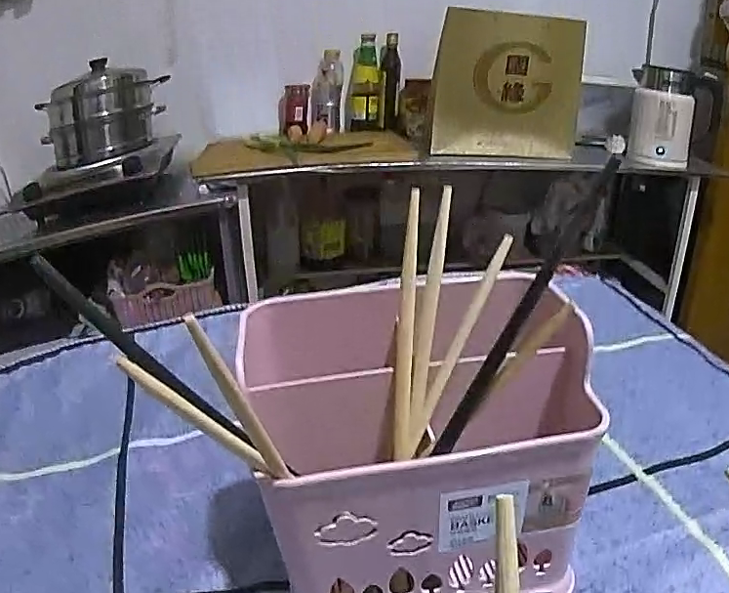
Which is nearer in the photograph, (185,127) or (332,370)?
(332,370)

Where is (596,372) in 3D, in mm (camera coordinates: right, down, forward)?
(190, 59, 464)

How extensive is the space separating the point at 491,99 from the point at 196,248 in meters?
0.654

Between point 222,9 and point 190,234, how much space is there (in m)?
0.649

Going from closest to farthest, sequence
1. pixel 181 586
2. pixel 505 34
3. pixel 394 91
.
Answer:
pixel 181 586 < pixel 505 34 < pixel 394 91

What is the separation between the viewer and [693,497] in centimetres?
31.9

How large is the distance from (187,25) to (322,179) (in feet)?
1.874

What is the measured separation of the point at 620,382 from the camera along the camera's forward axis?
1.469 ft

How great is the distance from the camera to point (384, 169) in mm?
1141

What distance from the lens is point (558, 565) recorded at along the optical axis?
260mm

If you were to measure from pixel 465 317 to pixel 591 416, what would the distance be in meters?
0.074

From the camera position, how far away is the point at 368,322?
29.5 centimetres

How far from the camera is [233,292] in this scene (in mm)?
1222

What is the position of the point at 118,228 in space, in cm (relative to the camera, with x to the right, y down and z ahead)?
(-47.3, -15.3, 108.6)

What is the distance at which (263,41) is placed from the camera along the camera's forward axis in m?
1.460

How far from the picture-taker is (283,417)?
25.1cm

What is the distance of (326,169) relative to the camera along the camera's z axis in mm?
1135

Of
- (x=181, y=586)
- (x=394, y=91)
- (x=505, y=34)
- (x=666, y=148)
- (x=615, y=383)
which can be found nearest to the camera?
(x=181, y=586)

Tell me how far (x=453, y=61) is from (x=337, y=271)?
63.2 cm

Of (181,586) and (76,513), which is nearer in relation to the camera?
(181,586)

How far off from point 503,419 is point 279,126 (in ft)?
4.605

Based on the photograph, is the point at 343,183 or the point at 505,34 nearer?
the point at 505,34

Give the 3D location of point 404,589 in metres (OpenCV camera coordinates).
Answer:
(0.015, 0.132, 0.249)
